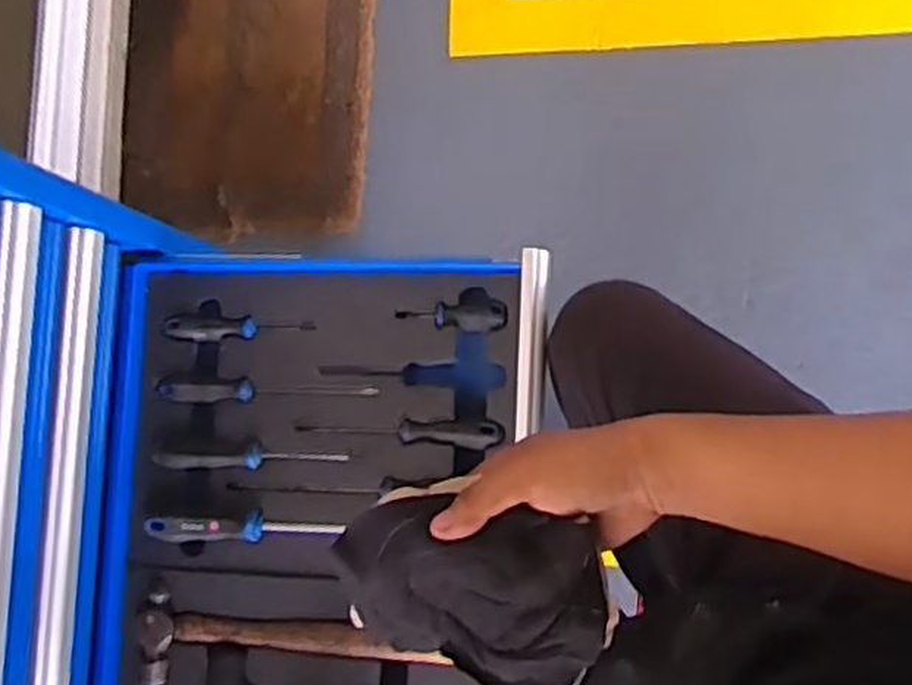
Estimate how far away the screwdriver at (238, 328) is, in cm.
86.1
